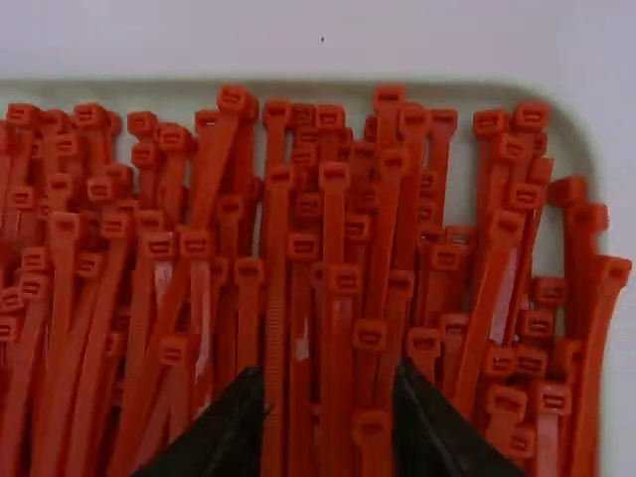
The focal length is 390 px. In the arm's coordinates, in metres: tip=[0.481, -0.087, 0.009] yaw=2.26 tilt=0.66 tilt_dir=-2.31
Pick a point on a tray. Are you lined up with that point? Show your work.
Tray: pixel (150, 94)
Going straight down, the gripper lands at: (333, 375)
Offset right in the image ≈ -0.067 m
Offset up in the image ≈ 0.096 m
Image right, in the arm's axes = (cos(yaw), sin(yaw)) = (cos(2.26), sin(2.26)) = (-0.636, 0.772)
Image up, in the arm's axes = (-sin(yaw), cos(yaw)) = (-0.772, -0.636)
Move = offset right × image right + offset up × image up = -0.067 × (-0.636, 0.772) + 0.096 × (-0.772, -0.636) = (-0.031, -0.113) m
New position = tip + move = (0.481, -0.087) + (-0.031, -0.113) = (0.450, -0.200) m
Length of the move = √((-0.031)² + (-0.113)²) = 0.117 m
Lined up (within 0.02 m)? 0.117 ≥ 0.02, so no
